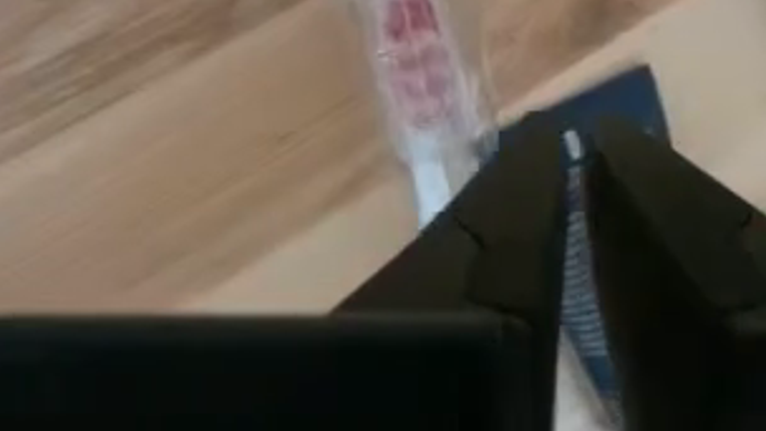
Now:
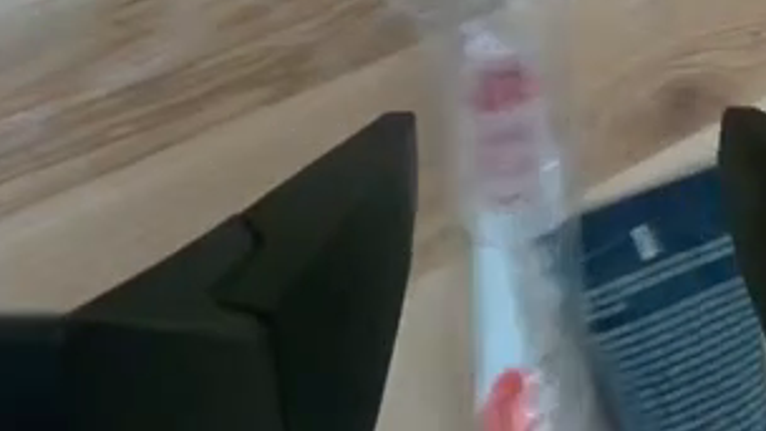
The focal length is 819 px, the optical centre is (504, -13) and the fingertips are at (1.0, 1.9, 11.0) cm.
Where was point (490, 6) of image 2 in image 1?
out of view
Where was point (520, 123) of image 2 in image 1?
[431, 48]
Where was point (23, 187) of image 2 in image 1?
out of view
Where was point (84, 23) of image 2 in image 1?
out of view
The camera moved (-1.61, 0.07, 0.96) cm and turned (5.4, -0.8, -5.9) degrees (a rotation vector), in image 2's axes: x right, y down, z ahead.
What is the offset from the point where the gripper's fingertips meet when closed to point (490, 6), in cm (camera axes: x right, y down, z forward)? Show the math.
Same point in image 1: out of view, so can't triangulate
Depth ≈ 15.8 cm
Right of the camera = (x − centre x) × depth / focal length = (490 − 504) × 15.8 / 819 = -0.3 cm
Down from the camera = (y − centre y) × depth / focal length = (6 − (-13)) × 15.8 / 819 = 0.4 cm
Offset = (right, down, depth) − fingertips = (-0.3, 0.4, 15.8) − (1.0, 1.9, 11.0) = (-1.3, -1.5, 4.8) cm
Between the fingers? no
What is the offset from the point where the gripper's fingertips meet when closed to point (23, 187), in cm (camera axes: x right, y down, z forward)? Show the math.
Same point in image 1: out of view, so can't triangulate
Depth ≈ 13.4 cm
Right of the camera = (x − centre x) × depth / focal length = (23 − 504) × 13.4 / 819 = -7.9 cm
Down from the camera = (y − centre y) × depth / focal length = (187 − (-13)) × 13.4 / 819 = 3.3 cm
Offset = (right, down, depth) − fingertips = (-7.9, 3.3, 13.4) − (1.0, 1.9, 11.0) = (-8.9, 1.4, 2.4) cm
Between the fingers? no
